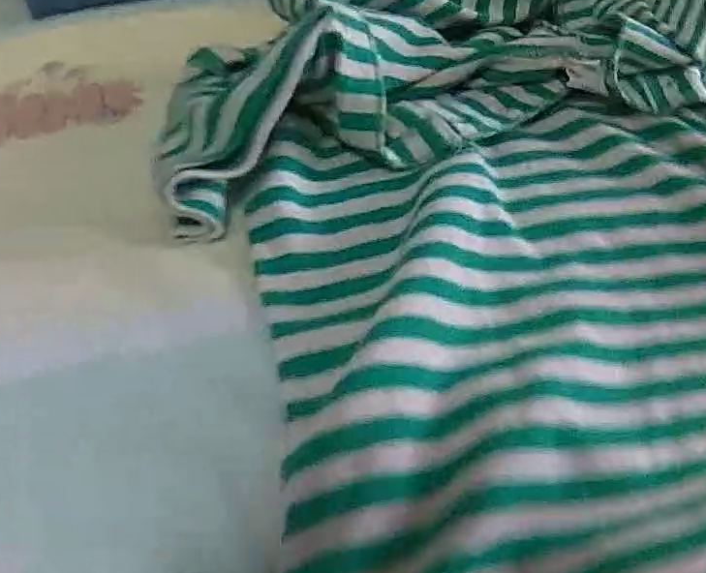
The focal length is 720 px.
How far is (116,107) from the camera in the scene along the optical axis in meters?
0.41

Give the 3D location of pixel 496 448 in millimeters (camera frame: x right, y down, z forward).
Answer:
(51, 56, 246)

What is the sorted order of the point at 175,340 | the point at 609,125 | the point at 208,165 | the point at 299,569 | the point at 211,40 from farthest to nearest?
the point at 211,40
the point at 609,125
the point at 208,165
the point at 175,340
the point at 299,569

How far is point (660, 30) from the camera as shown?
0.40 m

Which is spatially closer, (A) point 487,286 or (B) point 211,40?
(A) point 487,286

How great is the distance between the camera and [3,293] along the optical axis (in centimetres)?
30.0

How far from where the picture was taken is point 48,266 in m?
0.31

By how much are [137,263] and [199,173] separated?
50 mm

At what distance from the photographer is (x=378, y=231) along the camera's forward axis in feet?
1.09

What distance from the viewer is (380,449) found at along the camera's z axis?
0.24m

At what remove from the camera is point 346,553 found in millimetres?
220

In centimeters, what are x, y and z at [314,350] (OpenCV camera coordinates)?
(-1.5, 2.5, 28.3)

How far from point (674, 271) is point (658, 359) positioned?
61 millimetres

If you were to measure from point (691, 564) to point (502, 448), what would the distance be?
0.266ft

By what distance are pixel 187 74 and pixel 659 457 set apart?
1.055 feet

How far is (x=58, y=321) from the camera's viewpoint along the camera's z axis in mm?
289

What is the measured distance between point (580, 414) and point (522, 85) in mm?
227

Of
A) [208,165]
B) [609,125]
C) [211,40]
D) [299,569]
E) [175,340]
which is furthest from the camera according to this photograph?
[211,40]

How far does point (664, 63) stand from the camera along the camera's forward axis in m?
0.40

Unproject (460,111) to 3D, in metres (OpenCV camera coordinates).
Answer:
(0.059, -0.098, 0.391)

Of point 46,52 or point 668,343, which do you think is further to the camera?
point 46,52

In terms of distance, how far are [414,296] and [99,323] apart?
0.13 m
